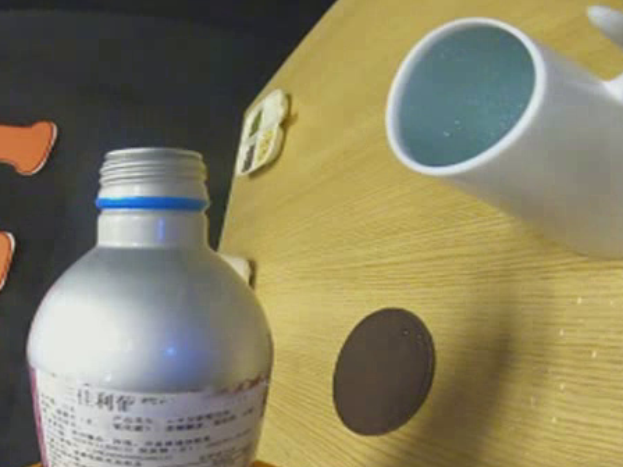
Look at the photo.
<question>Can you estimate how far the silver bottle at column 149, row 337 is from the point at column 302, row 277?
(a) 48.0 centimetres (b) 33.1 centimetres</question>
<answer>b</answer>
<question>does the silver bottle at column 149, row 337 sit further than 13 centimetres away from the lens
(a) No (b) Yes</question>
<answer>a</answer>
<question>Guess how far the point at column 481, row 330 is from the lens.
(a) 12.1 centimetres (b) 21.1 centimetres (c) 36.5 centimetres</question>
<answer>b</answer>
